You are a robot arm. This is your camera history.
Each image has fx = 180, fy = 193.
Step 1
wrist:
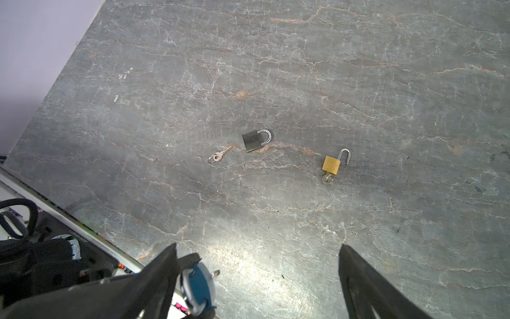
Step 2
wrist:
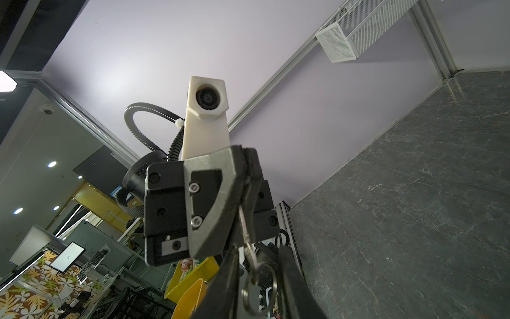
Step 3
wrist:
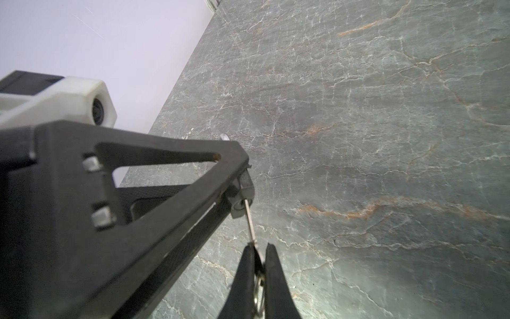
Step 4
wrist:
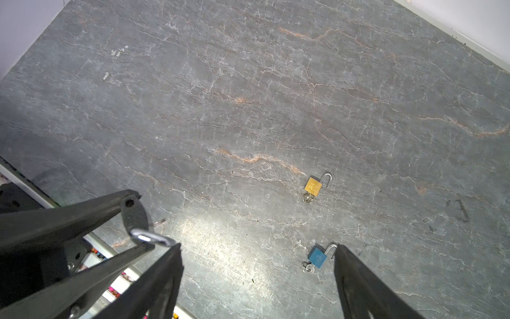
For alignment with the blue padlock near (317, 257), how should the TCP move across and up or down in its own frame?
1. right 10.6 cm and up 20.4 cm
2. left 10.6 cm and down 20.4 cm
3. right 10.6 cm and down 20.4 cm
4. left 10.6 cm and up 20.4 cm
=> 3
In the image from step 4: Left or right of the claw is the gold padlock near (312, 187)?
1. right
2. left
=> 1
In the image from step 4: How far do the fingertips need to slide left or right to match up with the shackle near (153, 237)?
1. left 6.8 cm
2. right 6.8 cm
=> 1
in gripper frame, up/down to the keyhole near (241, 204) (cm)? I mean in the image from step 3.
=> Up 1.7 cm.
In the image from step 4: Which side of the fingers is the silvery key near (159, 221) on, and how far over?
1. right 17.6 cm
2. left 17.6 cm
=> 2
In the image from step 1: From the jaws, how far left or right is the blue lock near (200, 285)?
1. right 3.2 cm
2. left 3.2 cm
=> 2
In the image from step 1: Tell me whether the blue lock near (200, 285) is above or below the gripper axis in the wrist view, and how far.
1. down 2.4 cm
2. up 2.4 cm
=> 1
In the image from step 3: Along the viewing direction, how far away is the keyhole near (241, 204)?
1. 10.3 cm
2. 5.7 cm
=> 1
